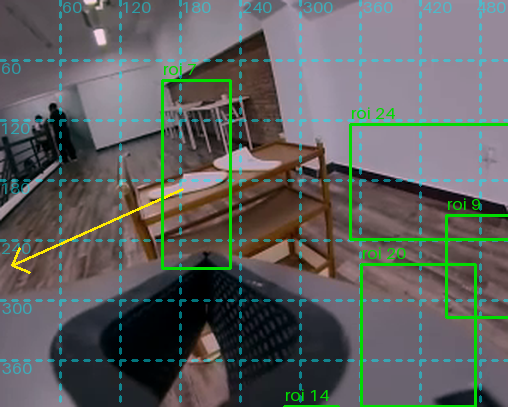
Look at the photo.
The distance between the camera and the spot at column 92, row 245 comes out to one hundred seventy-nine centimetres.
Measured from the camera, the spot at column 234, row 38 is two hundred thirty-eight centimetres away.
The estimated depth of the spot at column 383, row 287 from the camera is one hundred eleven centimetres.
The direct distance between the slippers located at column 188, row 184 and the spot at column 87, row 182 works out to three hundred sixty-four centimetres.
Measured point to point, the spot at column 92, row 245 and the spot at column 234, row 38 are two hundred sixty-three centimetres apart.
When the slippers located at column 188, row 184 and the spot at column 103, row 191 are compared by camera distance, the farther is the spot at column 103, row 191.
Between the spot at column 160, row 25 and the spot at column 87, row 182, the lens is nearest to the spot at column 87, row 182.
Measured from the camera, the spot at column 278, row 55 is one hundred eighty-six centimetres away.
